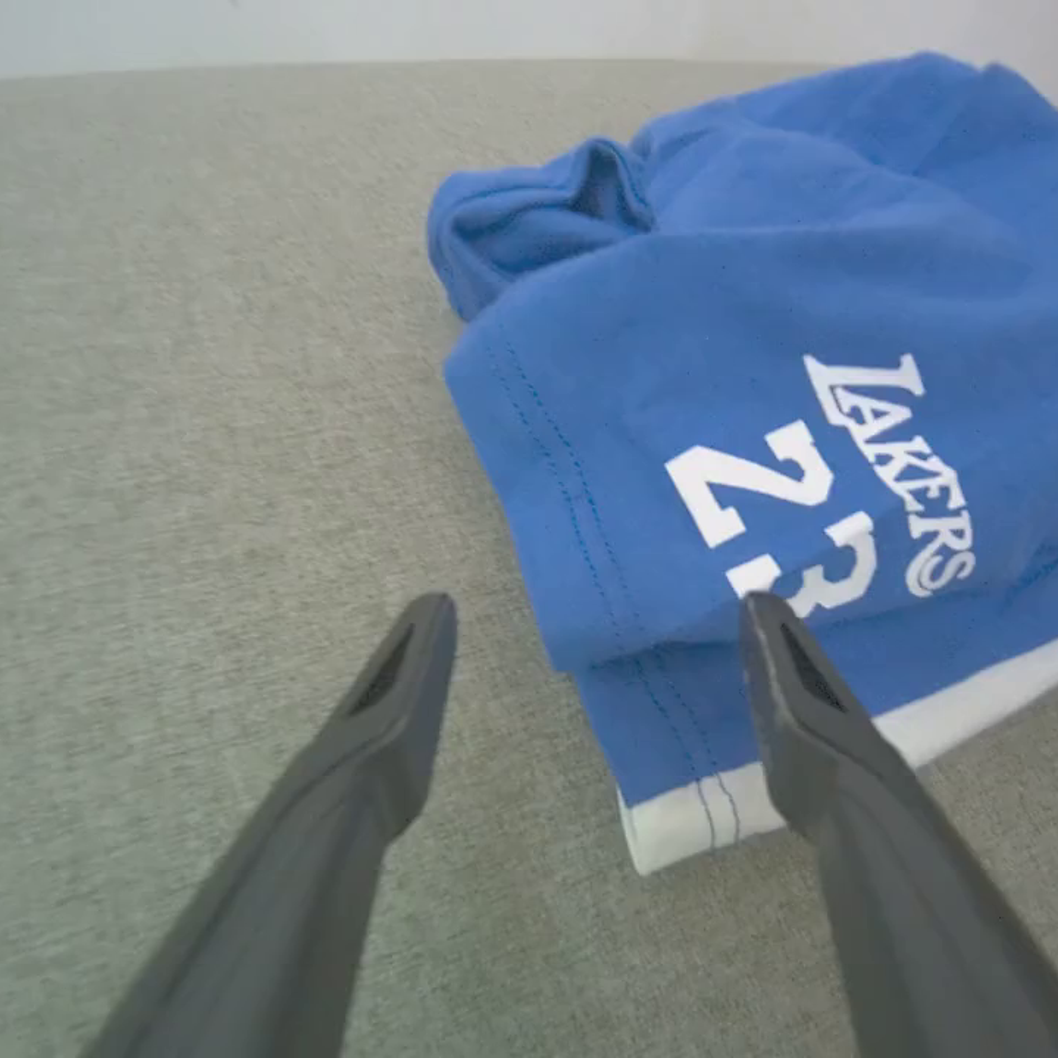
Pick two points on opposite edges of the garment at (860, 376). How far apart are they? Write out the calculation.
Real size ≈ 17.2 cm
Opposite edges: (754, 92), (990, 722)
Apparent size = √((990 − 754)² + (722 − 92)²) = 673 px
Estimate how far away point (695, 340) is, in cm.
14.6
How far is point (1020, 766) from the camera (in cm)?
17.1
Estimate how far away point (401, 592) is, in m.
0.16
